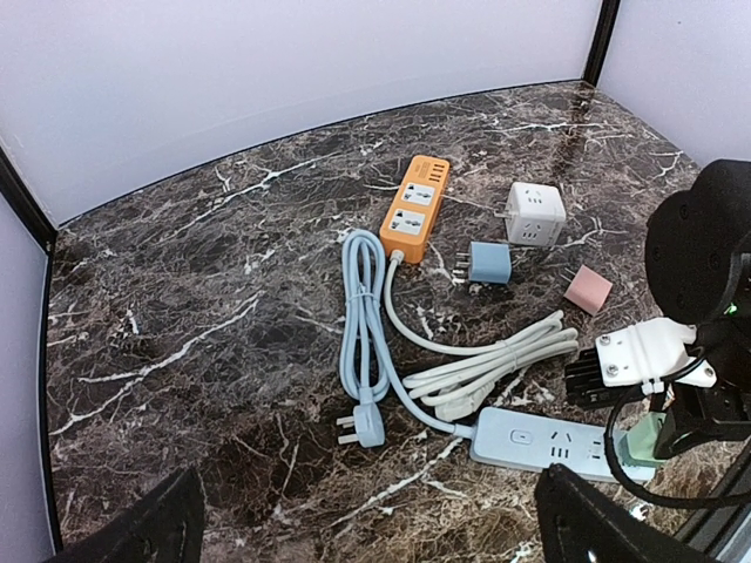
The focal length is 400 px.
To push the pink block @ x=588, y=292 away from the orange power strip, which side of the pink block @ x=588, y=292 does my hand go on, right or left, from the camera's view?
left
If a spotlight sweeping sideways lit the pink block @ x=588, y=292 first and then the orange power strip, which way was it moving, left or right?
left
